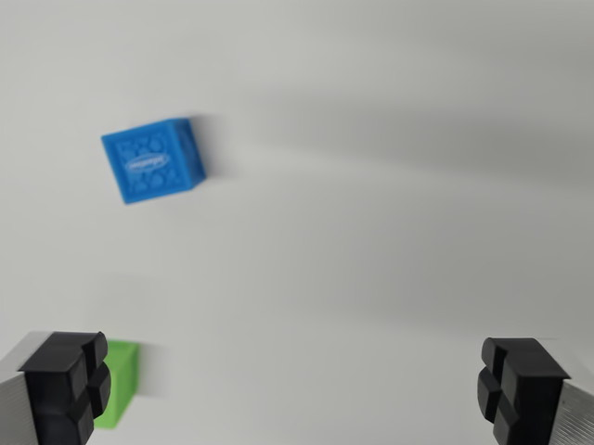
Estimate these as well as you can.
[request] Would the blue cube at x=153, y=159 go between two walls 14 centimetres apart? Answer yes or no.
[reply] yes
[request] Distance from camera: which is greater, the blue cube at x=153, y=159 or the plain white tabletop at x=371, y=241?
[reply] the plain white tabletop
[request] For this image, determine the depth of the green cube at x=122, y=385. Measure in cm. A rough figure will do. Don't use digits.
[reply] forty-one centimetres
